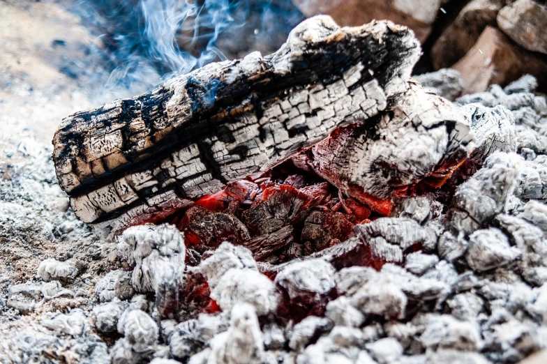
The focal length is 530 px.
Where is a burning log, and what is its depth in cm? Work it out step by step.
Pixel: (226, 120)
Edge pixels: (61, 187), (416, 42)
Size in the image = sqrt((416 - 61)^2 + (187 - 42)^2) = 383 px
True size: about 30.0 cm
Depth = focal length * true size / size in the image = 530 * 30.0 / 383 = 41.5 cm
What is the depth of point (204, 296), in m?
0.41
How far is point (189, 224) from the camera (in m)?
0.47
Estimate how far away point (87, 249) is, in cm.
50.4
